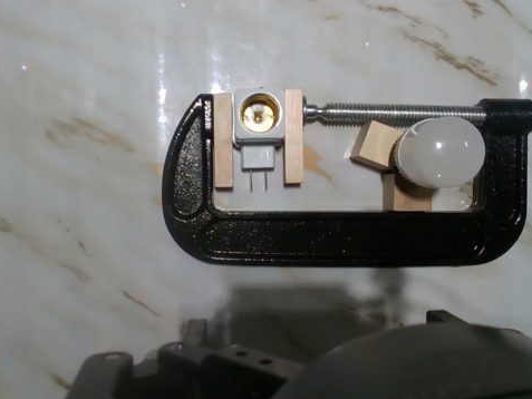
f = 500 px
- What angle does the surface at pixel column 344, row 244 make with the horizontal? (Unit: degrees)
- 3°.
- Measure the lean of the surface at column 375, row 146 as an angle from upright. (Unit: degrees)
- 87°.
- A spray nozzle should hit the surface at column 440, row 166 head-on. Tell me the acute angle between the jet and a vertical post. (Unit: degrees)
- 11°.
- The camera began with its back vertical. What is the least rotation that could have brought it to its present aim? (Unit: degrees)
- 85°.
